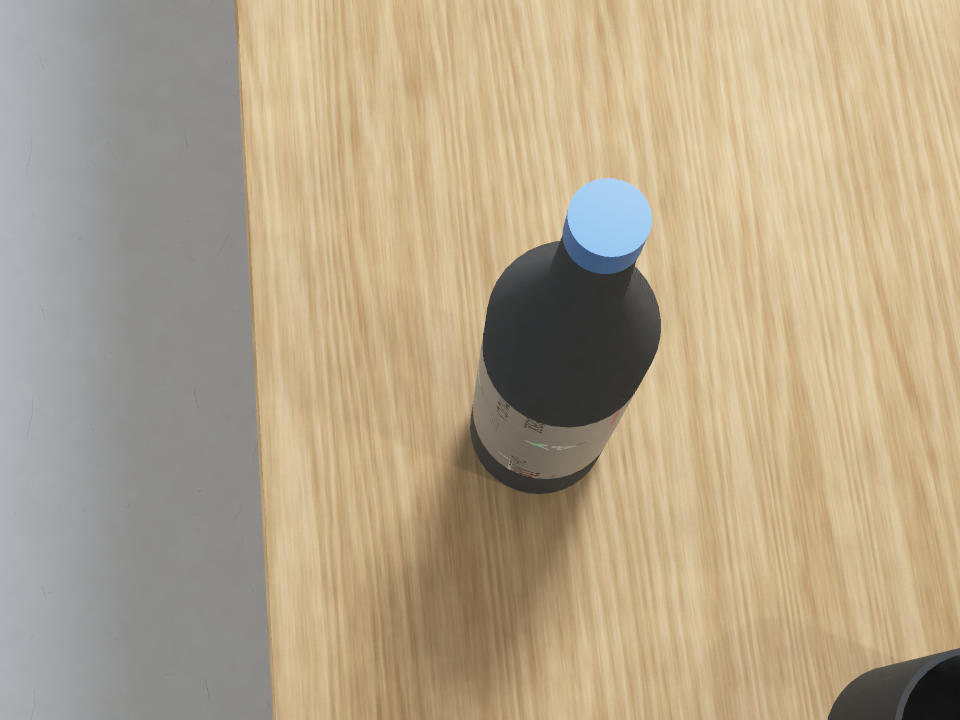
(1) Which would the camera see as farther away: pixel (51,687) or the bottle at (566,344)?
Solution: Pixel (51,687).
(2) distance from camera to pixel (614,203)?
Solution: Approximately 19.0 inches.
(3) Is pixel (629,362) at less than 10 inches from the camera?
Solution: No.
(4) Which is nearer to the camera, would you say: pixel (857,718) or pixel (668,13)?
Solution: Pixel (857,718).
(5) If I'm looking through this camera, how far away is pixel (586,424)?
Solution: Approximately 24.2 inches.
(6) From this vantage point, how far off is pixel (698,73)?
Solution: Approximately 33.1 inches.
